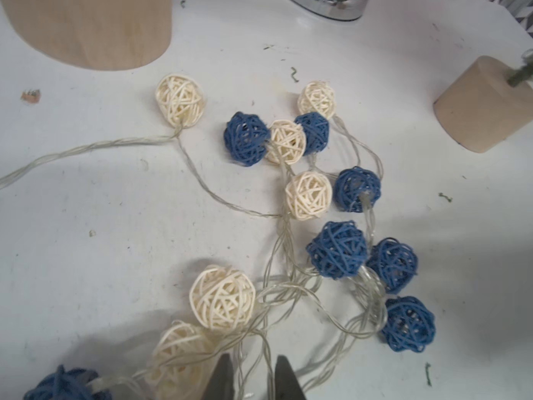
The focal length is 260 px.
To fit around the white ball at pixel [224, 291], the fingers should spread 0.03 meters.
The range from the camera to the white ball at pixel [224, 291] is 0.12 meters.
